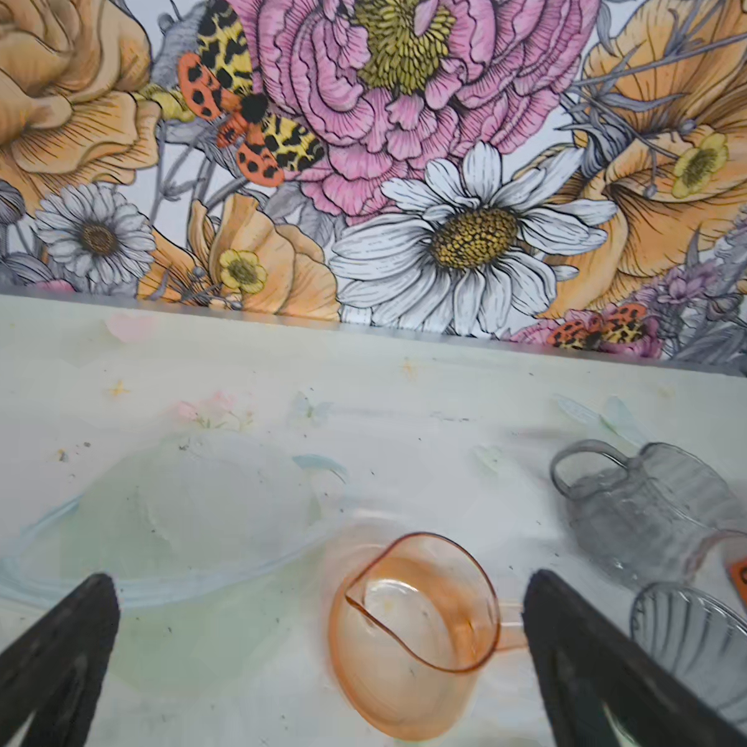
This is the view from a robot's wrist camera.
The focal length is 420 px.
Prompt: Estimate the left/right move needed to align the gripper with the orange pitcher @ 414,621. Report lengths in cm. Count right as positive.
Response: 7.1

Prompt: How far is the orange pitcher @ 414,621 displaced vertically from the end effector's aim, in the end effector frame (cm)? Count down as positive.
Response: 22.1

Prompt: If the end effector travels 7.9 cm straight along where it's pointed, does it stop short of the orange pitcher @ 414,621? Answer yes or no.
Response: Yes.

